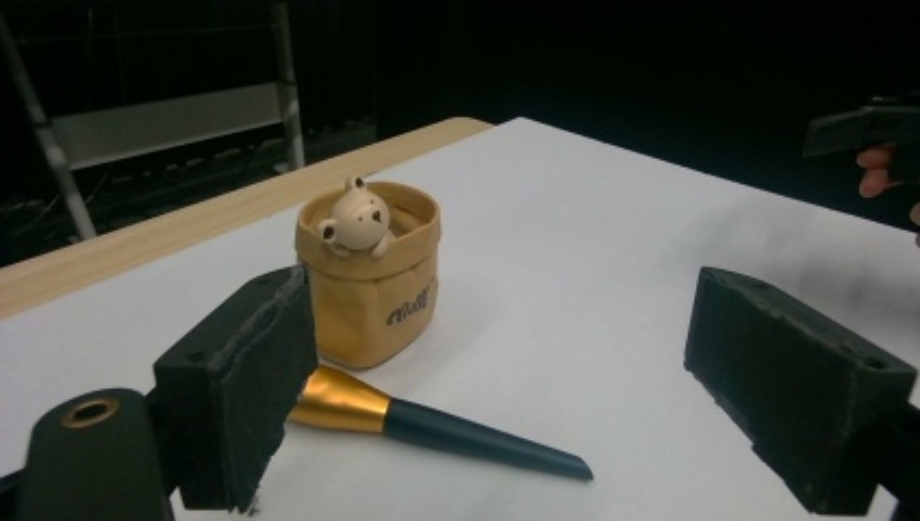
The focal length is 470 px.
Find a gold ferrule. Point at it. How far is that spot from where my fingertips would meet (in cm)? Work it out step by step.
Where the fingertips would meet: at (500, 292), depth ≈ 11.4 cm
Gold ferrule: at (339, 404), depth ≈ 22.0 cm
Forward = object depth − fingertip depth = 22.0 − 11.4 = 10.6 cm
Right of the fingertips ≈ -6.6 cm
Down from the fingertips ≈ 6.0 cm
Distance = √(forward² + right² + down²) = √(10.6² + (-6.6)² + 6.0²) = 13.9 cm
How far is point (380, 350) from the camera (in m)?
0.255
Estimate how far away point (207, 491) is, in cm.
6.1
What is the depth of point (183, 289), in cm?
30.6
